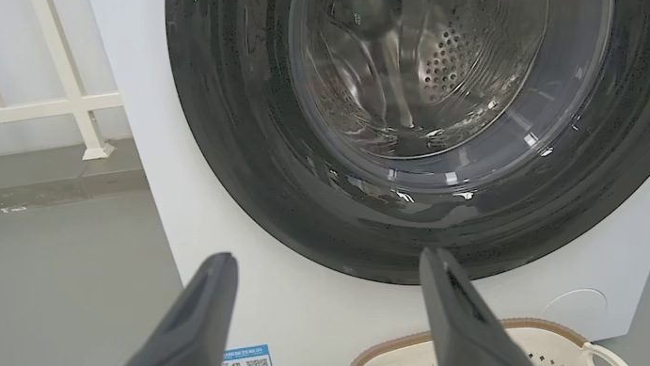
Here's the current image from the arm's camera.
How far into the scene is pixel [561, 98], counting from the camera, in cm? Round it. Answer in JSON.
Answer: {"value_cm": 46}
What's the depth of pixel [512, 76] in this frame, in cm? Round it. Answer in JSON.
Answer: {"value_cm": 47}
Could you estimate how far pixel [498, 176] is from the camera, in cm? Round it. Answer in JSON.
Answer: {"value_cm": 48}
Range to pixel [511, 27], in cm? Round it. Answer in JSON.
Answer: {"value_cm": 45}
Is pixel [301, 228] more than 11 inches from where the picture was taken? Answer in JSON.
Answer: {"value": true}
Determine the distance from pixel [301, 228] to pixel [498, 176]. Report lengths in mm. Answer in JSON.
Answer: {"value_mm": 209}
